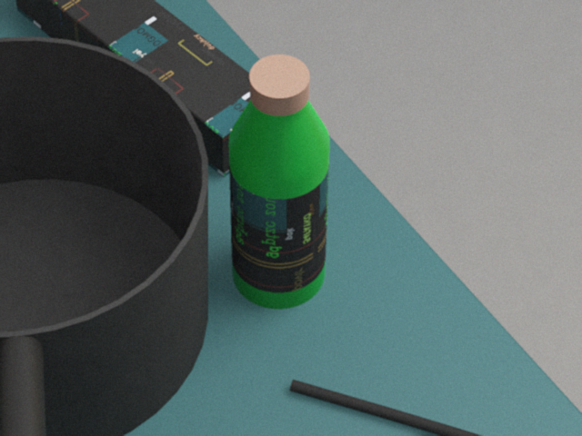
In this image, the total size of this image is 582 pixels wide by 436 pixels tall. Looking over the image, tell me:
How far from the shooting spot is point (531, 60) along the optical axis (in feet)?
8.00

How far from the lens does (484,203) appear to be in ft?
7.50

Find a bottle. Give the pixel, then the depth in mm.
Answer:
(278, 188), 961 mm

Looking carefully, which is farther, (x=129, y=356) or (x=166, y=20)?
(x=166, y=20)

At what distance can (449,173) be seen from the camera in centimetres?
231.4

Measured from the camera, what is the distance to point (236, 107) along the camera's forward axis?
108.8 centimetres

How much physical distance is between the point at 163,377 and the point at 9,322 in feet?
0.34

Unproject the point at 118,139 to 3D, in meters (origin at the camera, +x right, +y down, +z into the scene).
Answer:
(-0.096, -0.044, 1.051)

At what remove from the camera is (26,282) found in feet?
3.43

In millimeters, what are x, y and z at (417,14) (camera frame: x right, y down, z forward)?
(168, -270, 2492)

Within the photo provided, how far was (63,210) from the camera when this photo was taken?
1080 millimetres

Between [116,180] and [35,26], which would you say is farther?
[35,26]

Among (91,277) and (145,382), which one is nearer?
(145,382)

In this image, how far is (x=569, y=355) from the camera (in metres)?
2.14

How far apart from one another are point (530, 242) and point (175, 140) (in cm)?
129.0

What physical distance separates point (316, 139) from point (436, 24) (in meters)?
1.55

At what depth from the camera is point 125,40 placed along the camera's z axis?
1.12 m

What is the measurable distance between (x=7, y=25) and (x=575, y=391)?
3.611 feet
